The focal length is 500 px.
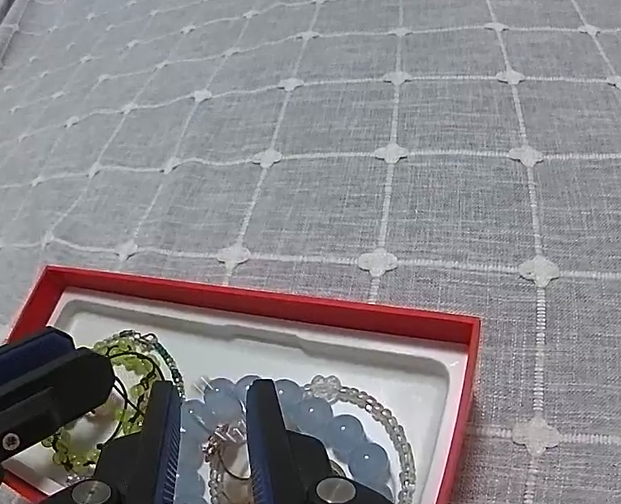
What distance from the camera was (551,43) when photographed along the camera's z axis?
11.51 inches

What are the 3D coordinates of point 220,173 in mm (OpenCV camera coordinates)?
(-53, -47, 292)

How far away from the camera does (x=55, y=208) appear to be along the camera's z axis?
0.327 meters

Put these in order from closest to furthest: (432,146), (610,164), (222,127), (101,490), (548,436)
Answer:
(101,490), (548,436), (610,164), (432,146), (222,127)

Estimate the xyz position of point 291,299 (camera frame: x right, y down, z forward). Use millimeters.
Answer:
(-6, 15, 154)

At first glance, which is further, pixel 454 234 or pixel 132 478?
pixel 454 234

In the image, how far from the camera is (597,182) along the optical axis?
0.215 metres

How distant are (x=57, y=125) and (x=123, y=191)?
0.173 m

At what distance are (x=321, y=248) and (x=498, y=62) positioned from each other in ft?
0.580

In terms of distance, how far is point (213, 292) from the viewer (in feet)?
0.546

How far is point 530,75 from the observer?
275 mm

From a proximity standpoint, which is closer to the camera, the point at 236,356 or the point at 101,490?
the point at 101,490

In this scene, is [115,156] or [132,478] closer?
[132,478]

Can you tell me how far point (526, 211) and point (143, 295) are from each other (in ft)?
0.568

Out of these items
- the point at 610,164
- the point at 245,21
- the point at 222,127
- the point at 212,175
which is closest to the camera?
the point at 610,164

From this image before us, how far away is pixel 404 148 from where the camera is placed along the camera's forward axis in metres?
0.262

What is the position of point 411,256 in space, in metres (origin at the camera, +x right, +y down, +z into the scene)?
(0.045, 0.002, 0.219)

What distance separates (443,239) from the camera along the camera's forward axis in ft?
0.722

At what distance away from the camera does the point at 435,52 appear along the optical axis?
1.027ft

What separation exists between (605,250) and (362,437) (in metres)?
0.139

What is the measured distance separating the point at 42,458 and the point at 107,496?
120 millimetres

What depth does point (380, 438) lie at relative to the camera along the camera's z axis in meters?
0.139

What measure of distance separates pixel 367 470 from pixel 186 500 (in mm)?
58
